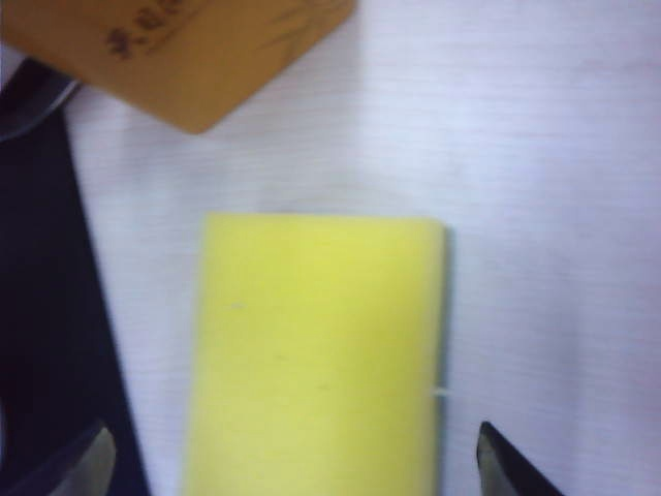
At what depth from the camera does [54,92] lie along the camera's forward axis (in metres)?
0.192

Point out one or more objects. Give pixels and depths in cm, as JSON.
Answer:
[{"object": "sponge", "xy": [315, 357], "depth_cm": 12.1}]

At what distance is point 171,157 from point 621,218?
0.151 metres

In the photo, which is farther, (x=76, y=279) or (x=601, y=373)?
(x=76, y=279)

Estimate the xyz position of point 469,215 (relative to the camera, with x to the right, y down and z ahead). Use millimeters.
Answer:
(40, -9, 141)

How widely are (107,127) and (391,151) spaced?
0.118m

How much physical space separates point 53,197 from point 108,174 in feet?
0.087

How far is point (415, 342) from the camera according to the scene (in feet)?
0.373

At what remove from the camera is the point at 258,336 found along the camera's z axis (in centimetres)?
12.6

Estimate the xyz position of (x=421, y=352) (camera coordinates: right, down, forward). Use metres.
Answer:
(0.021, 0.026, 0.114)

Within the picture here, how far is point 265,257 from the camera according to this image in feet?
0.417

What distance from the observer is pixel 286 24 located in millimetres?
149

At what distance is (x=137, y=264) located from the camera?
0.180 metres

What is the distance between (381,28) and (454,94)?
34 millimetres

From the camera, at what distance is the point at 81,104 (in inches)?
7.72

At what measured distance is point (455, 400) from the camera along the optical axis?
13.9 cm

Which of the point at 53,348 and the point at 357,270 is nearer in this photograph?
the point at 357,270

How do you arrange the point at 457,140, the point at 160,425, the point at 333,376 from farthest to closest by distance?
the point at 160,425
the point at 457,140
the point at 333,376
